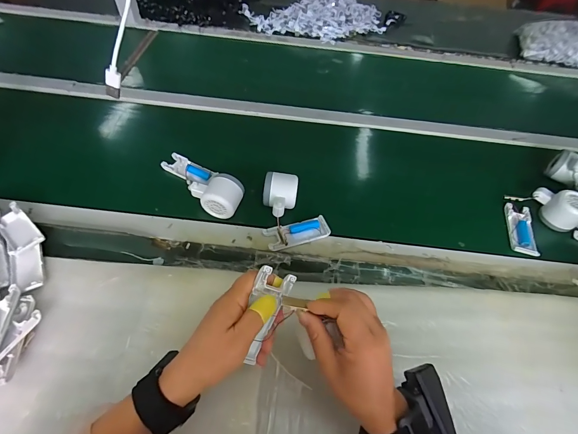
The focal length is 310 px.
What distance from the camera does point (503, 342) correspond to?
41.4cm

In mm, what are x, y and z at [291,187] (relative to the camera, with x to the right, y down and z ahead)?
(4, -49, 511)

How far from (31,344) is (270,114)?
56.0 cm

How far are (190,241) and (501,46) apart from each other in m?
1.205

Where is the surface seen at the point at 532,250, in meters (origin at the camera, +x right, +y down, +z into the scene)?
(0.404, 0.055, 0.515)

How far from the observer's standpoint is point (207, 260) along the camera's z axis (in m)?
0.472

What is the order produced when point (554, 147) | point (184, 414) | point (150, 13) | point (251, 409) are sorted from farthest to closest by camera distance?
point (150, 13), point (554, 147), point (251, 409), point (184, 414)

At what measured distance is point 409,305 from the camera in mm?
446

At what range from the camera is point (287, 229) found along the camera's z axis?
1.644ft

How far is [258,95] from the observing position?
1006mm

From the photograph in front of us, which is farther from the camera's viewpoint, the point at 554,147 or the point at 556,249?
the point at 554,147

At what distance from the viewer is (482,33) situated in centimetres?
108.0

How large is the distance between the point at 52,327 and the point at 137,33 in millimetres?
862

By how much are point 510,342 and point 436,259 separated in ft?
0.465

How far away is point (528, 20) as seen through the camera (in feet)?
3.266

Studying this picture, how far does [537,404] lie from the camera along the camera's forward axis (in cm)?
37.8

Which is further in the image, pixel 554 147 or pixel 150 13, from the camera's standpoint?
pixel 150 13

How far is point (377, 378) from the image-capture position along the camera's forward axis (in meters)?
0.274

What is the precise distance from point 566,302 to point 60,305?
0.724m

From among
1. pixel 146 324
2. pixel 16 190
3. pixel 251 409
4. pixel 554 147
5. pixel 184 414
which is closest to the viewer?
pixel 184 414

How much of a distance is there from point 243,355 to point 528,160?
29.65 inches

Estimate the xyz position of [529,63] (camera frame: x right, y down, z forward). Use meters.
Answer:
(0.717, -0.458, 0.925)

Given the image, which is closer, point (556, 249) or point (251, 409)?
point (251, 409)
